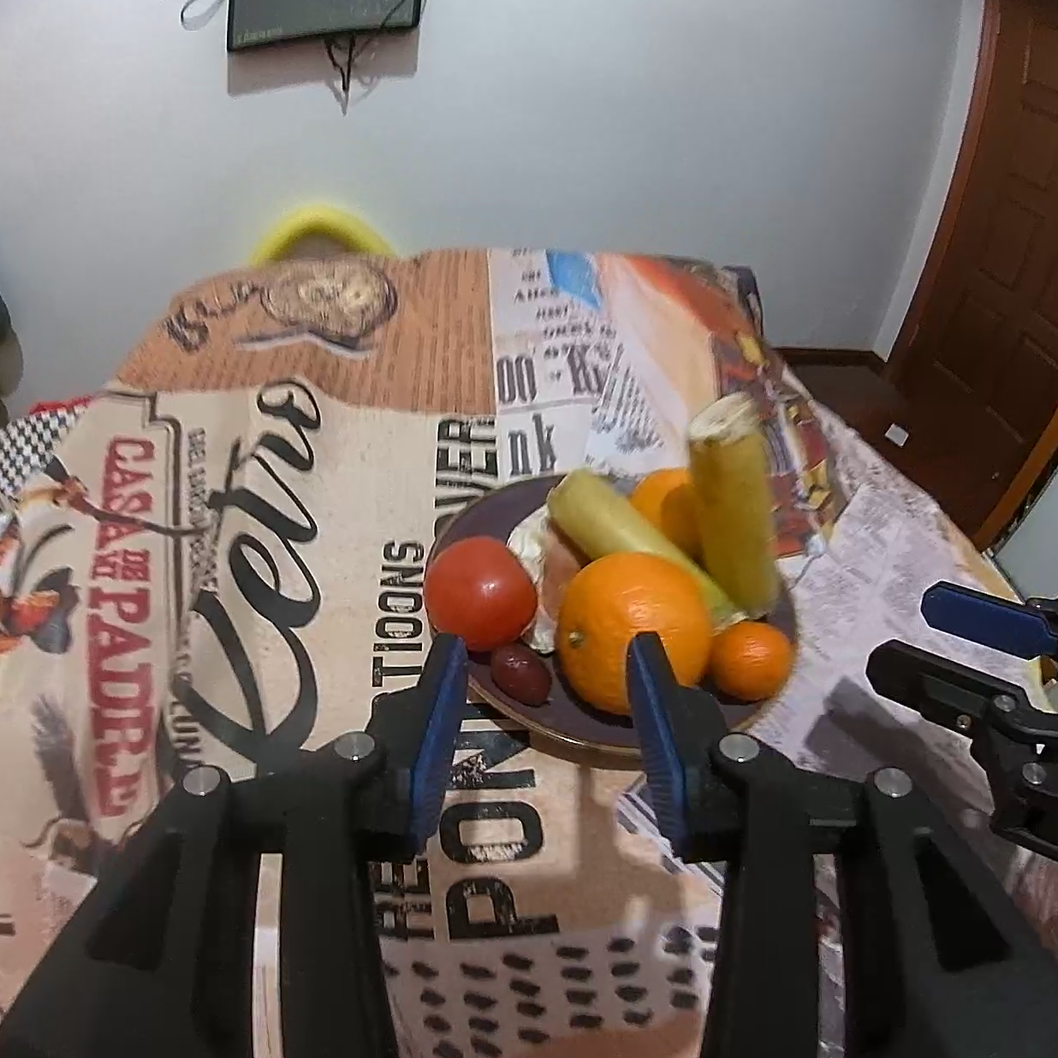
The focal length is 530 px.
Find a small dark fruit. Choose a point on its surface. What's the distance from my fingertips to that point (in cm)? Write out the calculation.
Where the fingertips would meet: at (549, 650), depth ~ 13.1 cm
Small dark fruit: at (518, 672), depth ~ 20.3 cm
Ahead = object depth - fingertip depth = 20.3 - 13.1 = 7.2 cm
Right of the fingertips ~ -1.3 cm
Down from the fingertips ~ 2.8 cm
Total distance = sqrt(ahead**2 + right**2 + down**2) = sqrt(7.2**2 + (-1.3)**2 + 2.8**2) = 7.8 cm
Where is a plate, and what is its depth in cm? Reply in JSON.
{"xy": [609, 736], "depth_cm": 19.5}
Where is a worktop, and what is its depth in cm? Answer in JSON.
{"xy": [249, 561], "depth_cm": 24.0}
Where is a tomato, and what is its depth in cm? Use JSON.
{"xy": [481, 591], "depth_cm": 20.4}
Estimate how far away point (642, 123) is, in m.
1.027
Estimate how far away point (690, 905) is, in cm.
16.1
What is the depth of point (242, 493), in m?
0.259
